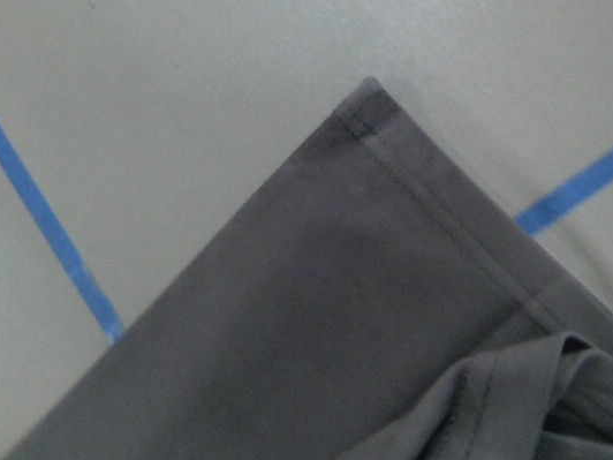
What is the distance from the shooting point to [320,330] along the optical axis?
217 mm

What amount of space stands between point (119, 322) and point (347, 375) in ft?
0.340

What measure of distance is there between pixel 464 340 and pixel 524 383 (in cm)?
2.8

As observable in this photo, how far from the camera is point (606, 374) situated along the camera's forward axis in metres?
0.175

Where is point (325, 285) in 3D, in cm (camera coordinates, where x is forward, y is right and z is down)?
(21.7, 0.8, 2.2)

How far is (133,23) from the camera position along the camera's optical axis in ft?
0.784

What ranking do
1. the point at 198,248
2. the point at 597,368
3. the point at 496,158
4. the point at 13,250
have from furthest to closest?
1. the point at 13,250
2. the point at 198,248
3. the point at 496,158
4. the point at 597,368

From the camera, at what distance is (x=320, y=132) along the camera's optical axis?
0.218 metres

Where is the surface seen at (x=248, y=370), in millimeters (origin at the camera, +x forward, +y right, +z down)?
(223, -24, 58)

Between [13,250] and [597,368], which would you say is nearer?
[597,368]

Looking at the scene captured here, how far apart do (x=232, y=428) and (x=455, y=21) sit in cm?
18.9

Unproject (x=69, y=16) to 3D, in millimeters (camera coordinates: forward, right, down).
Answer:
(247, -109, -98)

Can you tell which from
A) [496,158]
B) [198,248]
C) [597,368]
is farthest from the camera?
[198,248]

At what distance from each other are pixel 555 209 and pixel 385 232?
6.5 centimetres

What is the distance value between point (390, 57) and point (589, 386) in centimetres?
14.1

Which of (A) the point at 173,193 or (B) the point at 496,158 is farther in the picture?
(A) the point at 173,193

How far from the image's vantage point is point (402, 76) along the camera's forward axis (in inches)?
8.36

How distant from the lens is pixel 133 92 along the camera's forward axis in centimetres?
23.9

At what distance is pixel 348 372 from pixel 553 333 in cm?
7.9

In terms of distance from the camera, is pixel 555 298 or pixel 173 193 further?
pixel 173 193

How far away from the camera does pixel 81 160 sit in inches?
9.62

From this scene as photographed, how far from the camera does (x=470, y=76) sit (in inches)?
8.04

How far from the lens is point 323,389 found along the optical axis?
0.706 feet
